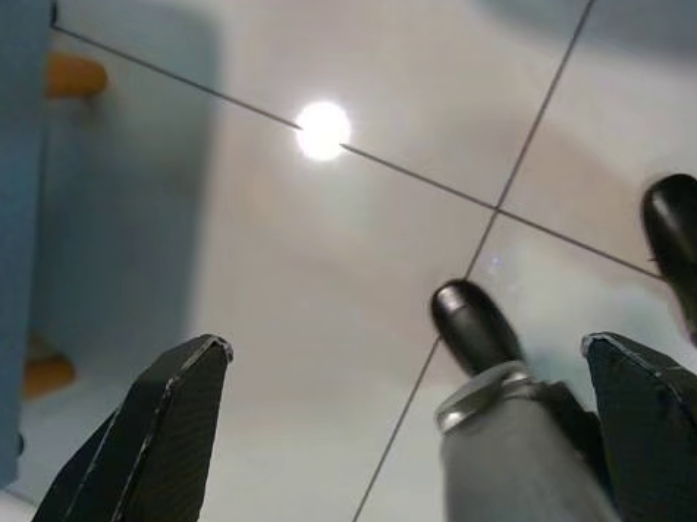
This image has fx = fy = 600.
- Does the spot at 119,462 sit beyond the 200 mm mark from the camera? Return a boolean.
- False
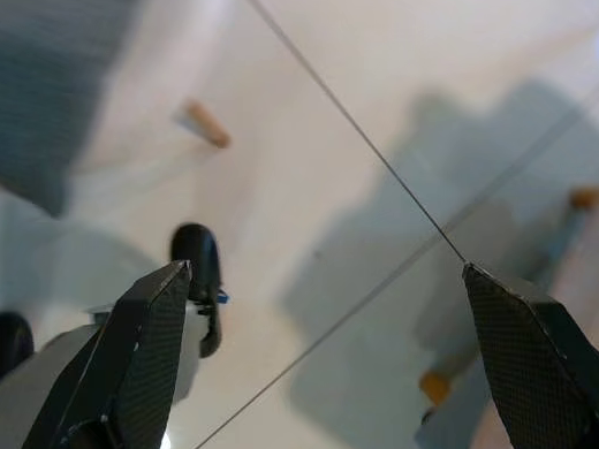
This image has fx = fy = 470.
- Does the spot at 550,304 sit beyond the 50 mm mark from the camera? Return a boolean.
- True
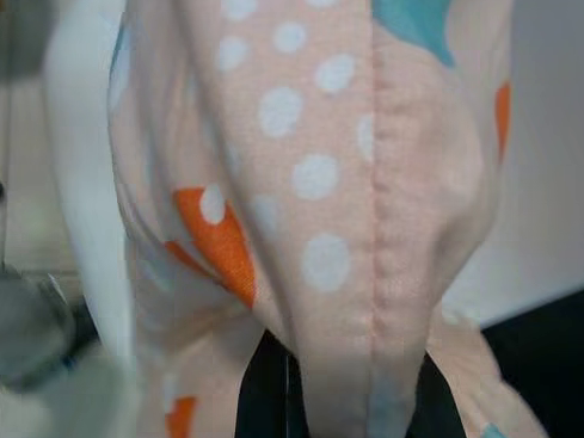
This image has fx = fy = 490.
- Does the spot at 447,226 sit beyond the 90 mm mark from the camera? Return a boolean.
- False
